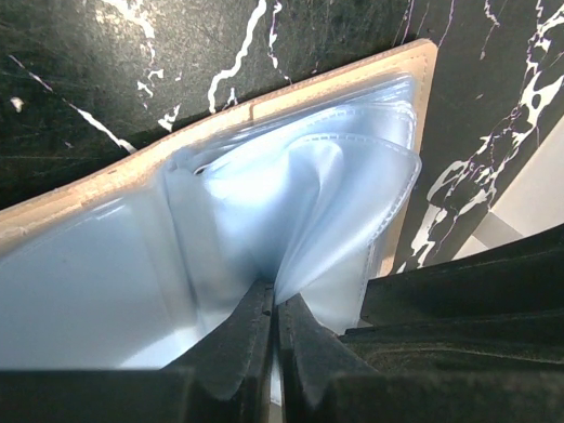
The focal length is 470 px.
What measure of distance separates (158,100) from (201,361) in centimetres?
5.4

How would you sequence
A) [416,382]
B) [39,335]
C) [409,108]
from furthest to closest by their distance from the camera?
[409,108]
[39,335]
[416,382]

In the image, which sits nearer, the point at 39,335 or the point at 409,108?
the point at 39,335

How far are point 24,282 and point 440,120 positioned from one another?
0.134 meters

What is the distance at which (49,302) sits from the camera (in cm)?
10.4

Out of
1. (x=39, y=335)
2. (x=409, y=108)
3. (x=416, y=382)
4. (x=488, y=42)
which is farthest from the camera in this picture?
(x=488, y=42)

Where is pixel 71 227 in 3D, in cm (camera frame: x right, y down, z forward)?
(-4.5, 0.3, 9.9)

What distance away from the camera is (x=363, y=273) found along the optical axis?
0.160 meters

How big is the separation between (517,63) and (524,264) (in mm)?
73

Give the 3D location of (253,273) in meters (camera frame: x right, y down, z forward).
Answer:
(-0.008, 0.017, 0.130)

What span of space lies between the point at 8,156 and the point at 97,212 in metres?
0.021

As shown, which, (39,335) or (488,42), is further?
(488,42)

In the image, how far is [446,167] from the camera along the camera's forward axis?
0.601ft

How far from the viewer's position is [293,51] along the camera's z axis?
0.110m

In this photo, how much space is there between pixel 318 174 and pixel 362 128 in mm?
16

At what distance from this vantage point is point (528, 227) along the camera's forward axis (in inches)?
8.67

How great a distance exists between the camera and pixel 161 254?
11.7 cm

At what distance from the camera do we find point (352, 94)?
0.123 metres

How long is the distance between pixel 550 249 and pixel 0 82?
0.482 ft

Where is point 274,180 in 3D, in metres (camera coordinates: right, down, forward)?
(-0.002, -0.008, 0.116)

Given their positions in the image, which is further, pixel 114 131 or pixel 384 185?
pixel 384 185

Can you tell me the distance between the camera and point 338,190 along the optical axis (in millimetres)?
122

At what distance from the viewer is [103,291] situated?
112 mm
